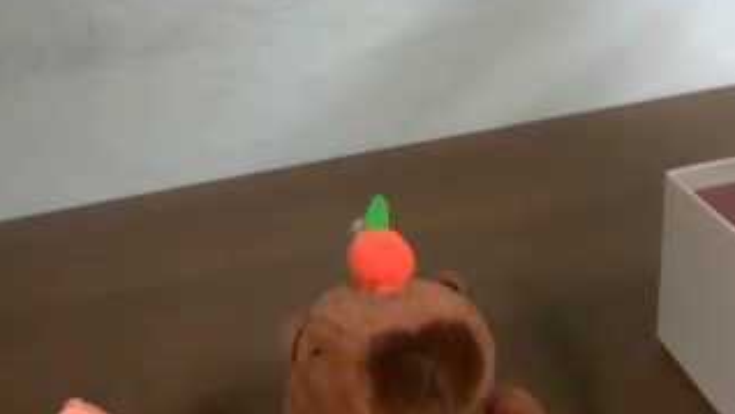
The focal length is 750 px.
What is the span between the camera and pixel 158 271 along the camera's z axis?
1.667 ft

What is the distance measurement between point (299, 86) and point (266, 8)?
0.07 m

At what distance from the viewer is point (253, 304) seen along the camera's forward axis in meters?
0.46

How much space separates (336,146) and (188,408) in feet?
0.99

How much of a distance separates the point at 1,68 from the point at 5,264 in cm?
15.1

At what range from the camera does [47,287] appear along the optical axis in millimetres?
513

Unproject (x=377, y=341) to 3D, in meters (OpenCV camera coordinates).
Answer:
(0.003, 0.042, 0.235)

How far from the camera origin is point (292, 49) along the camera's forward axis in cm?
59.2

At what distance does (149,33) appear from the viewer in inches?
22.70

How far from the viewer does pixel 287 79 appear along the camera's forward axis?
60.3cm

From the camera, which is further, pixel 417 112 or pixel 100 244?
pixel 417 112

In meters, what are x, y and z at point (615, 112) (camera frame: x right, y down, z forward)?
(0.207, -0.078, 0.629)

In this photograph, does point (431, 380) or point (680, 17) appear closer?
point (431, 380)

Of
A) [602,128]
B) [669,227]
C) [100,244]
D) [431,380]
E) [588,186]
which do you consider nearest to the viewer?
[431,380]

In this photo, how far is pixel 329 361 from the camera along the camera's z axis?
0.24m

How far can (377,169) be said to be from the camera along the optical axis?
0.60 m

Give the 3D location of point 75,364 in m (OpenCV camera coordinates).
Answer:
(-0.168, 0.091, 0.427)

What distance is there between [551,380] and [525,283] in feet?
0.28

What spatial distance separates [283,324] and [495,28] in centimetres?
30.8

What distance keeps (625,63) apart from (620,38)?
2.2 cm

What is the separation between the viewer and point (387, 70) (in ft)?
1.99

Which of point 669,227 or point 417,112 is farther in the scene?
point 417,112

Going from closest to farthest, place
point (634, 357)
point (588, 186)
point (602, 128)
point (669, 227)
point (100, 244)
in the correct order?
point (669, 227), point (634, 357), point (588, 186), point (100, 244), point (602, 128)
